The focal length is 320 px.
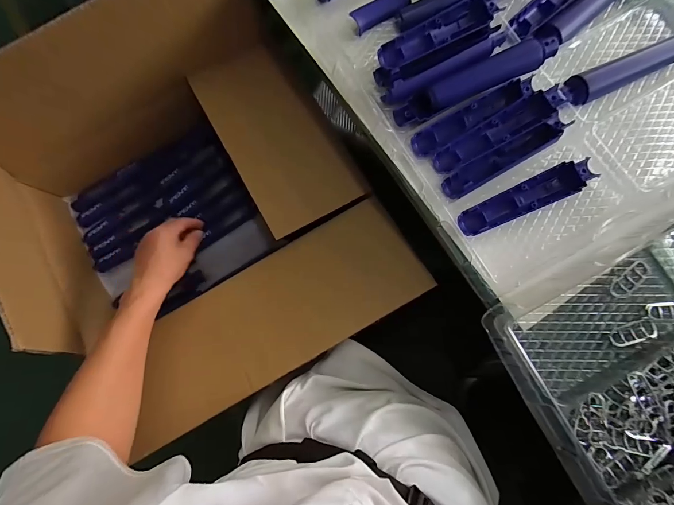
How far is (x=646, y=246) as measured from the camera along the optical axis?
0.38m

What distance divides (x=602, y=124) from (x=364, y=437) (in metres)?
0.49

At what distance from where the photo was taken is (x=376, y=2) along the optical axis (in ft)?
1.44

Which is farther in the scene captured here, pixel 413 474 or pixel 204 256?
pixel 204 256

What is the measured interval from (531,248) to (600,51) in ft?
0.96

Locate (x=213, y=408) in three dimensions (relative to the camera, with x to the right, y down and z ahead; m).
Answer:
(-0.174, 0.219, 0.452)

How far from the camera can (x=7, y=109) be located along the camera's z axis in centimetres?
49.4

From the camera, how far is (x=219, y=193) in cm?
66.3

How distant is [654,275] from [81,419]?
0.67 m

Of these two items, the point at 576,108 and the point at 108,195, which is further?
the point at 108,195

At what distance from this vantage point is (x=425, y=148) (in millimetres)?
410

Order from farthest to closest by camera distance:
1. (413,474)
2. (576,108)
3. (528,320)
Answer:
(576,108) → (528,320) → (413,474)

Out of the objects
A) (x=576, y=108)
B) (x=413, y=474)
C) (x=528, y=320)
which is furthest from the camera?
(x=576, y=108)

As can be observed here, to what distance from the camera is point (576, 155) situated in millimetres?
409

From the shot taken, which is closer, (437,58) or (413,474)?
(413,474)

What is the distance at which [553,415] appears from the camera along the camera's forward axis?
331mm

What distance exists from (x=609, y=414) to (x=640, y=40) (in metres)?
0.48

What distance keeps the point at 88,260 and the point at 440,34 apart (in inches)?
29.07

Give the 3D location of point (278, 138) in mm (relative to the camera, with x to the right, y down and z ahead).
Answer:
(-103, -202, 570)

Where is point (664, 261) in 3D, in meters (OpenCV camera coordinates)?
(0.383, 0.011, 0.377)

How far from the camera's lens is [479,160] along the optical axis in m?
0.40

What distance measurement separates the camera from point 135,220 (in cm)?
66.2

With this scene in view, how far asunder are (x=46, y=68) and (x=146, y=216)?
0.28m
